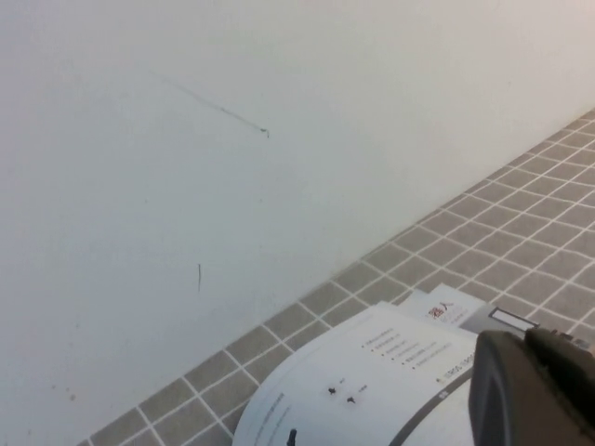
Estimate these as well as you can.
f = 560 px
What is the direct line distance between the book @ [372, 372] and point [194, 356] (inches)?
approx 7.9 in

In terms of distance to the camera, which is greater: point [194, 356] or point [97, 164]?
Point [194, 356] is further.

Tell me how far into the scene the book @ [372, 372] sits, measured from the camera. In inches, please.
It's roughly 17.9 in from the lens.

Where along the depth axis is point [97, 366], counting from the camera (inches)?
Maybe 19.9 in.

How far back from the lens is point [238, 110] (inches)?
Estimated at 20.3 in.

Which has more distance from the camera: point [462, 296] or point [421, 133]?
Point [421, 133] is further.

distance from camera to point [457, 289] (inches)?
Depth: 22.8 in.

Find the real distance, not the image one, between point [421, 133] and point [97, 366]. In inches, please.
Approximately 17.5 in.

